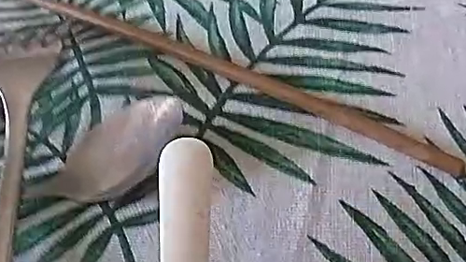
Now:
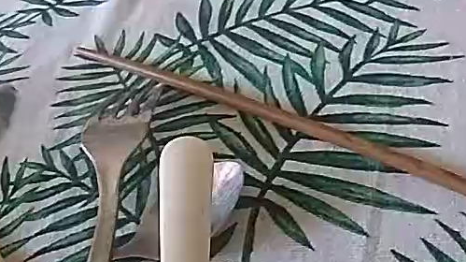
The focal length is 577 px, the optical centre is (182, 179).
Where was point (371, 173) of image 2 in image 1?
[319, 120]
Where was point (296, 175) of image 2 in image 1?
[238, 116]
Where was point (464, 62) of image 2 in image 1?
[424, 14]
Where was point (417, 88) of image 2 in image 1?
[373, 36]
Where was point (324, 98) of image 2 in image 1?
[273, 39]
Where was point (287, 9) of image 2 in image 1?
out of view
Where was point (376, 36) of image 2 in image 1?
out of view
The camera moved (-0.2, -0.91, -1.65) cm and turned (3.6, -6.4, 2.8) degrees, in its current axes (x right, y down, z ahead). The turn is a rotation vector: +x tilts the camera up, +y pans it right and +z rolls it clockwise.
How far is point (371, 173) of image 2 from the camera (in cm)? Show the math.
Match in image 1: (319, 120)
Lens distortion: too large to triangulate
Estimated depth ≈ 19.7 cm
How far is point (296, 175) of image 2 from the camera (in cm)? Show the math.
Match in image 1: (238, 116)
Lens distortion: small
Corrected for the turn = (238, 116) rotated by (-3.6, 6.4, -2.8) degrees = (301, 147)
Disparity in y = 147 - 175 = -28 px
Pixels from centre = 147 - 179 = -32 px
Depth = (focal length * move down - pixels from centre * move ahead) / disparity = (577 * (-0.91) - (-32) * (-1.65)) / (-28) = (-525.07 - 52.8) / (-28) = -577.87 / (-28) = 20.6 cm
